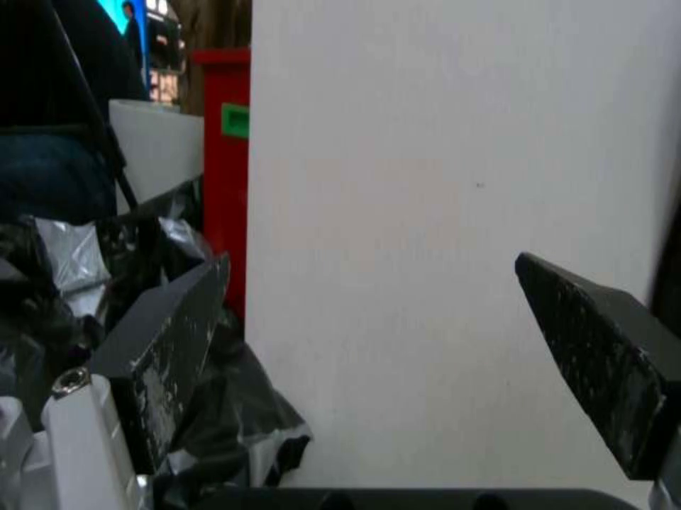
camera to the surface at (353, 297) distance pls
[centimeters]

43.4

Depth reading at the surface at (318, 295) in centimeters?

44.6

What's the range from the camera to the surface at (475, 410) in centimeters?

42.1

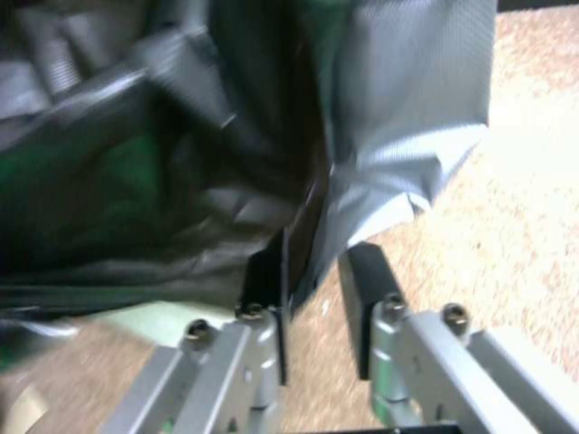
camera to the surface at (517, 308) distance pls
[centimeters]

30.7

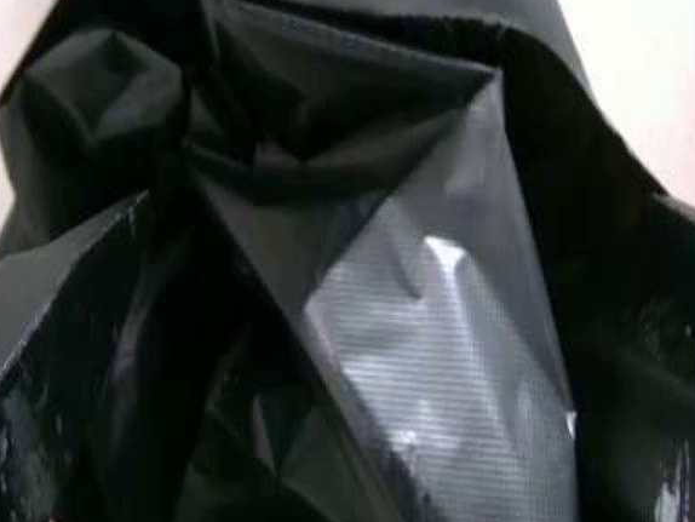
camera to the surface at (630, 36) distance pls
[centimeters]

53.3

